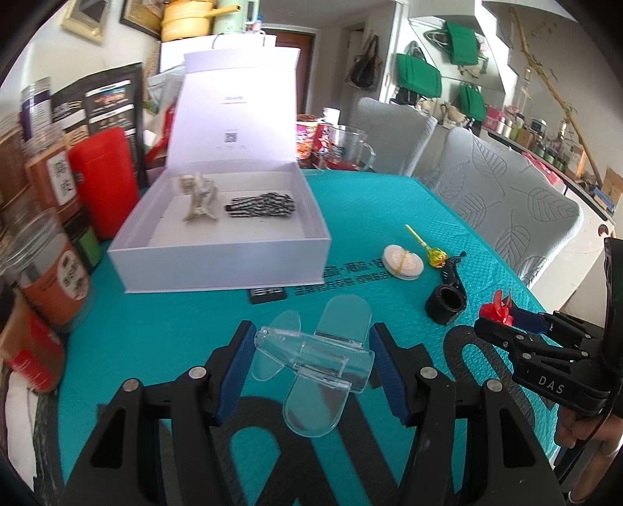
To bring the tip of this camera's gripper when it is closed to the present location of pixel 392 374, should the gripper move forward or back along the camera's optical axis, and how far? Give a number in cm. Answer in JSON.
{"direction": "back", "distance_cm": 5.2}

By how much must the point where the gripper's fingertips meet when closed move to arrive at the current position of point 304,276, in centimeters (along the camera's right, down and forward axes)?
(-0.5, -2.1, 10.9)

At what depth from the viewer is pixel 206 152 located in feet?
1.084

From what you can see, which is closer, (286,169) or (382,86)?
(286,169)

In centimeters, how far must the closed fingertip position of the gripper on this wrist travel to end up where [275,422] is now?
8.2

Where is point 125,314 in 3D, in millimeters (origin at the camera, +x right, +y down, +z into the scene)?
(-183, 51, 182)

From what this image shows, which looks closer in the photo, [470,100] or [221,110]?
[221,110]

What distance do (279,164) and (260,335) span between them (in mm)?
321

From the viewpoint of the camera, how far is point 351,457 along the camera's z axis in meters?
0.125

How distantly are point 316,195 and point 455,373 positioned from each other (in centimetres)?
33.3

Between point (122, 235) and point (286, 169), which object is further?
point (286, 169)

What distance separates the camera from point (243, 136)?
0.342 meters

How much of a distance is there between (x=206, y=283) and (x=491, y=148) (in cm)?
71.0

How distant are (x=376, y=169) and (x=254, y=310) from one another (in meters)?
0.791

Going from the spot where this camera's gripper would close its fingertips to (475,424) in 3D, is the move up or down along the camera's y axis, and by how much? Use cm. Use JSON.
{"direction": "down", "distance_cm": 1.8}

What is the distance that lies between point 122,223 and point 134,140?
0.172 meters

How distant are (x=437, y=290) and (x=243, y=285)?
0.200 m

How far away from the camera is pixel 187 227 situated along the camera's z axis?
0.953 ft

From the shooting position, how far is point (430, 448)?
0.041 meters

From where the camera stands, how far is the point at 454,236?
1.161 feet

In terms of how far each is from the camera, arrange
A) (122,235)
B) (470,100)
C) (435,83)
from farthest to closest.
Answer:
(470,100)
(435,83)
(122,235)

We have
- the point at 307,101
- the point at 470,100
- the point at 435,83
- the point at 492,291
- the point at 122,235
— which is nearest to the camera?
the point at 122,235

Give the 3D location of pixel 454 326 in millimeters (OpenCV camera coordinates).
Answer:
(159, 70, 221)

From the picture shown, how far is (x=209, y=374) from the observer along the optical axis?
0.237 feet

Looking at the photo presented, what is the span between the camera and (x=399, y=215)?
383 mm

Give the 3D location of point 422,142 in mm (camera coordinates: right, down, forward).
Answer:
(379, -407, 669)

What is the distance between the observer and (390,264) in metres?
0.269
